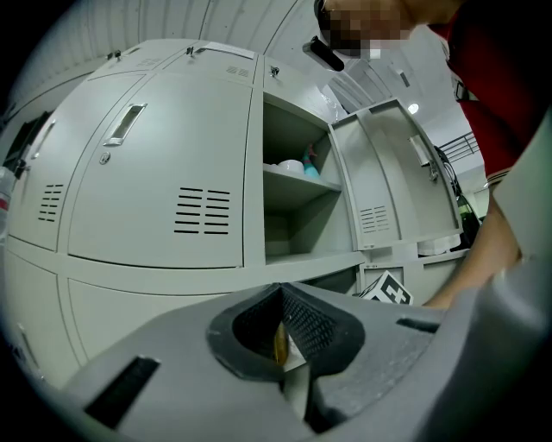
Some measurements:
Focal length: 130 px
Input: Compute the depth of the white bowl located at [291, 166] in camera coordinates.
Output: roughly 15.6 inches
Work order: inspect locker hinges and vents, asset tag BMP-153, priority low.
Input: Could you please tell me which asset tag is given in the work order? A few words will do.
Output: BMP-153
Input: Estimate the distance that separates the white bowl located at [291, 166] and the spot at pixel [303, 150].
Output: roughly 7.0 inches
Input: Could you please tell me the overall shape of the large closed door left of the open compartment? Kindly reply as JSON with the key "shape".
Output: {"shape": "rectangular"}
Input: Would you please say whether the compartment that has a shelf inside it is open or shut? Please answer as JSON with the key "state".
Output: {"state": "open"}
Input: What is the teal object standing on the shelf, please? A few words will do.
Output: A spray bottle
